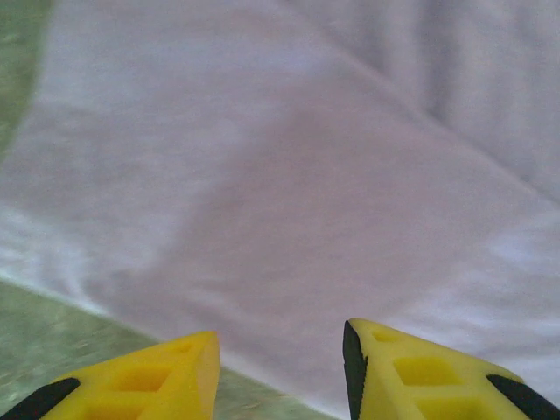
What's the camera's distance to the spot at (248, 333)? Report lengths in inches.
Estimated at 6.7 in.
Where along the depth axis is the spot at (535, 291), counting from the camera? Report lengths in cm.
I'd say 17.7 cm.
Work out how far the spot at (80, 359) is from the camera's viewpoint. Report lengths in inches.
The camera is 6.6 in from the spot at (80, 359).
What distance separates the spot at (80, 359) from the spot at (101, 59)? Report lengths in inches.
Around 5.5 in.
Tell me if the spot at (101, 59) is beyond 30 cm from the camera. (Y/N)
N
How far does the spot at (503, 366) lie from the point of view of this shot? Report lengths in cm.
Its depth is about 18.5 cm.
